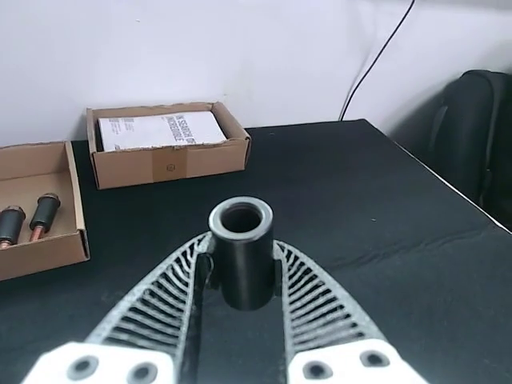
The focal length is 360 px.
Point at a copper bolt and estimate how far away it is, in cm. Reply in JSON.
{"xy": [38, 231], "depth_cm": 34.5}
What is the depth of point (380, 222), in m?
0.44
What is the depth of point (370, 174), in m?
0.53
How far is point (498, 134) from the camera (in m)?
0.65
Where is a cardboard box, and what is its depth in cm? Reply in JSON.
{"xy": [129, 167], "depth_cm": 42.2}
